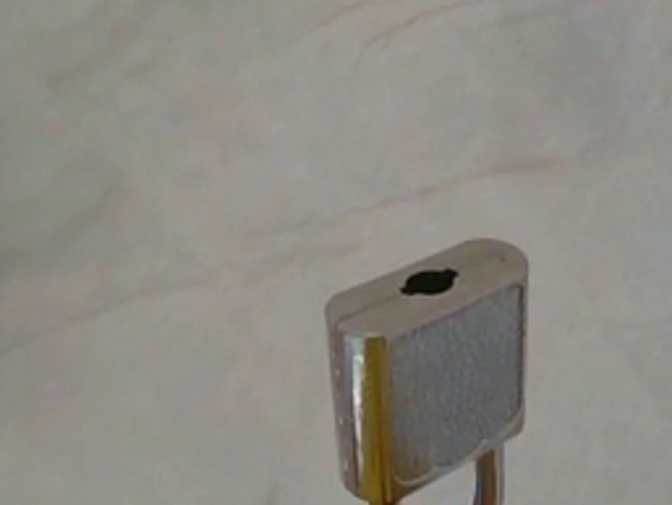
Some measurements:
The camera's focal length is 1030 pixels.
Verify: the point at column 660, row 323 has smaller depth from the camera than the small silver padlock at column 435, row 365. Nope
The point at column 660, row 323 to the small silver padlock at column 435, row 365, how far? Around 0.117 m.
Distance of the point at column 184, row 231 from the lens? 0.198 m from the camera.
